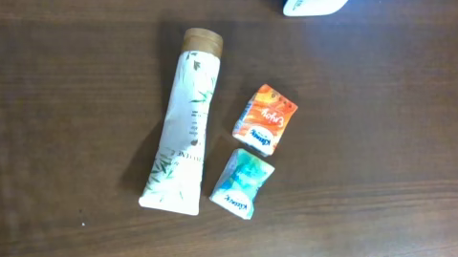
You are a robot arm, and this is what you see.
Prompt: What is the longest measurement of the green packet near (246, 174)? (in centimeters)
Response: About 7.1 centimeters.

